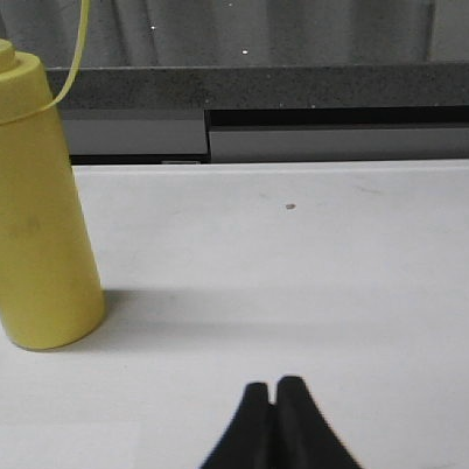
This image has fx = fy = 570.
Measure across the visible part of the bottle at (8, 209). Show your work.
Real size ≈ 17.4 cm
Endpoints: (0, 38), (15, 344)
Size in pixels = √((15 − 0)² + (344 − 38)²) = 306 px
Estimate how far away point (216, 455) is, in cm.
8.4
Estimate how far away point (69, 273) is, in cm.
33.4
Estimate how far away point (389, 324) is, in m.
0.37
